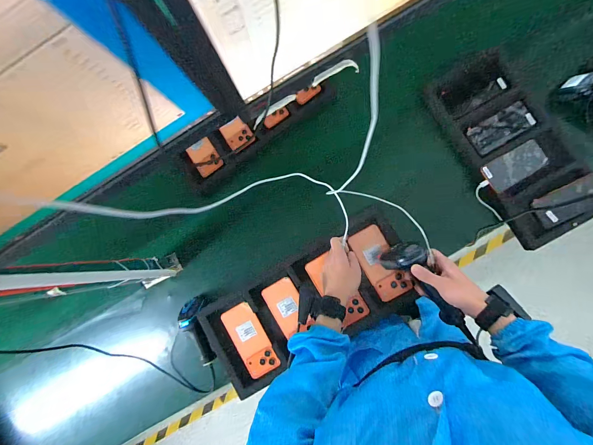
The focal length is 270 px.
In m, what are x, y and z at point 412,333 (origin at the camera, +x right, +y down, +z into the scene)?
(0.232, 0.222, 0.540)

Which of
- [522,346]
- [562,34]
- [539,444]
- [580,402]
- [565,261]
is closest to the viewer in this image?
[539,444]

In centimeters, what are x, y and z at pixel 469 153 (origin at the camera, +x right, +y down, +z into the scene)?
(45.9, -18.3, 71.6)

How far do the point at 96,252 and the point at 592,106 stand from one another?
1.244m

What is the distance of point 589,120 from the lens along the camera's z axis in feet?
2.240

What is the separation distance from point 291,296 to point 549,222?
25.88 inches

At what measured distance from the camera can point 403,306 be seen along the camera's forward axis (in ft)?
1.957

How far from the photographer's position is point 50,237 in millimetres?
487

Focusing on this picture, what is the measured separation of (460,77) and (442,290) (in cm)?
59.0

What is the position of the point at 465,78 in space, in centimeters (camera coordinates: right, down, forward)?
(45.0, -38.3, 71.9)

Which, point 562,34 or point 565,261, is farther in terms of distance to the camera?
point 565,261

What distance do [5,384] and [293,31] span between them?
1.270m

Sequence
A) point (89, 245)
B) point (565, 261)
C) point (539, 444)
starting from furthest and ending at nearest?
1. point (565, 261)
2. point (89, 245)
3. point (539, 444)

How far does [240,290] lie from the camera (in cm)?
62.8

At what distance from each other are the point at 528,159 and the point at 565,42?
291 millimetres

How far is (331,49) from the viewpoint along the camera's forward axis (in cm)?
29.7

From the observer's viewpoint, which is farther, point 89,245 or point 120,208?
point 89,245

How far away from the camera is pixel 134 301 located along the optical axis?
2.637 ft

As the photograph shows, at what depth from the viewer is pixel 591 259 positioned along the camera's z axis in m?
1.570

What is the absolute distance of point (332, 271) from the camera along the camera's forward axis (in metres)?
0.534

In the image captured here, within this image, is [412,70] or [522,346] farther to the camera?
[412,70]

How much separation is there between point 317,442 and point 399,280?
37.4cm

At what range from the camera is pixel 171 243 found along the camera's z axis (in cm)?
78.1
